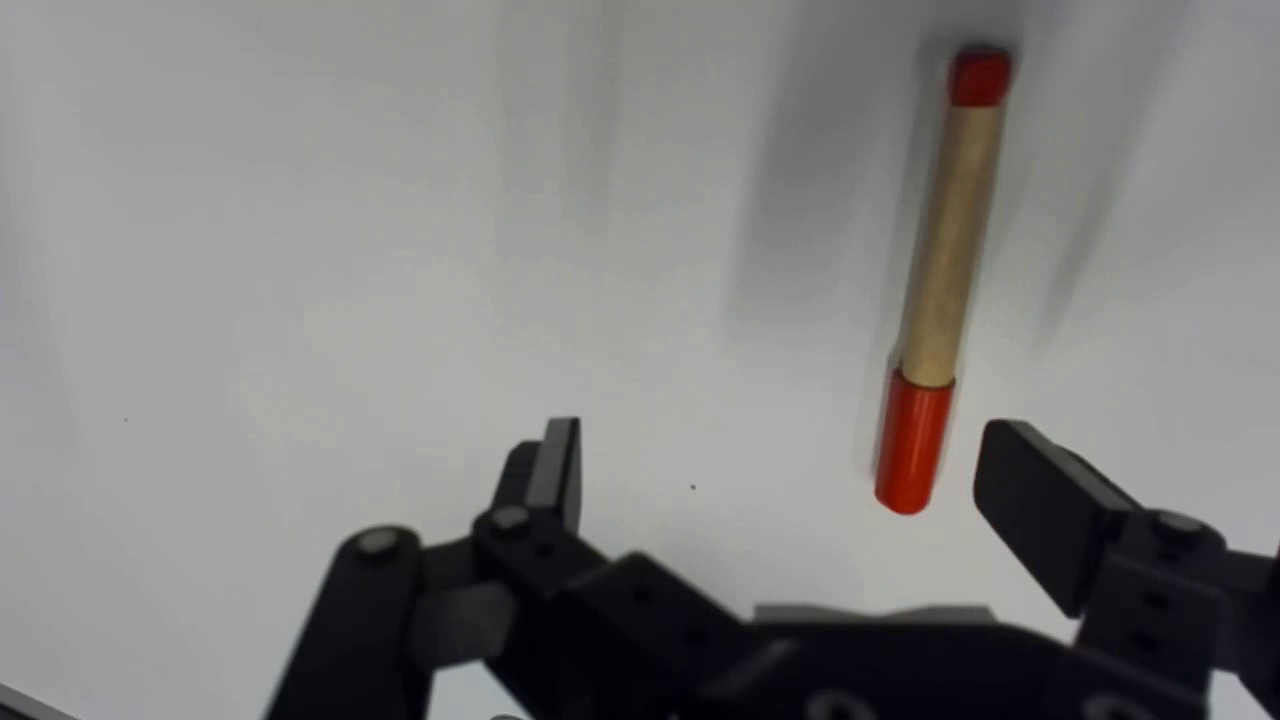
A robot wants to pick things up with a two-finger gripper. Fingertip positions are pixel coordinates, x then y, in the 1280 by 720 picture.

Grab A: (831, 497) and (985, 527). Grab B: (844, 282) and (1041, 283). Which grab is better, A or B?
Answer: B

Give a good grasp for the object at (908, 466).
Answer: [[866, 303], [1008, 315]]

